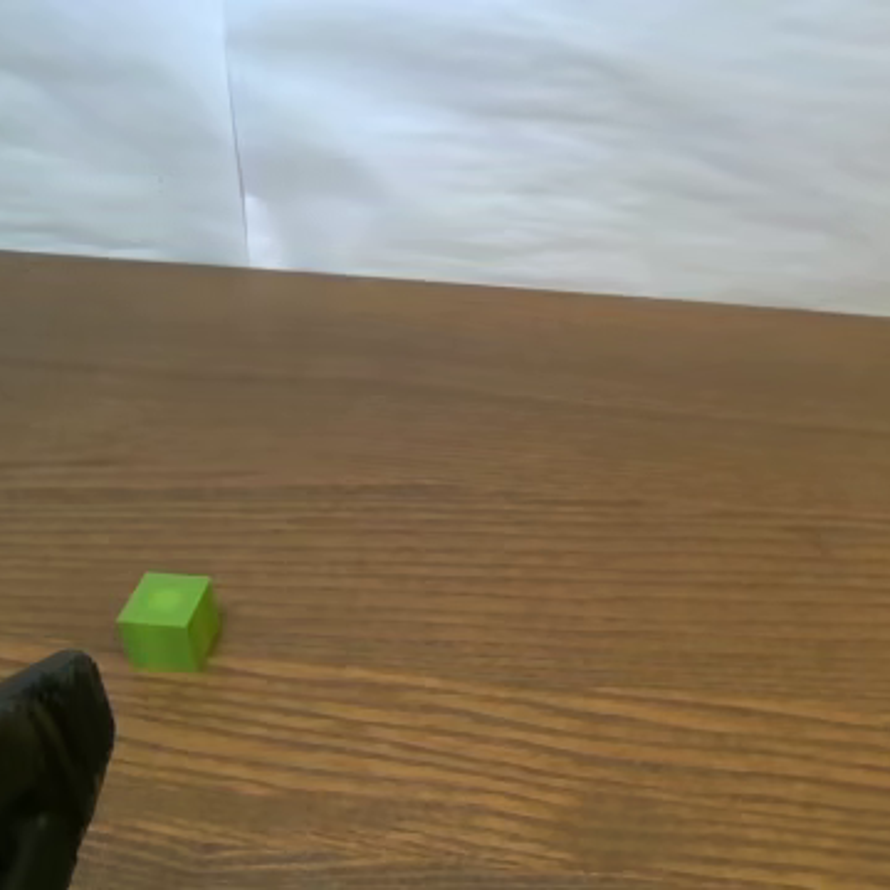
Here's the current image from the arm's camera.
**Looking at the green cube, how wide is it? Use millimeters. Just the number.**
36

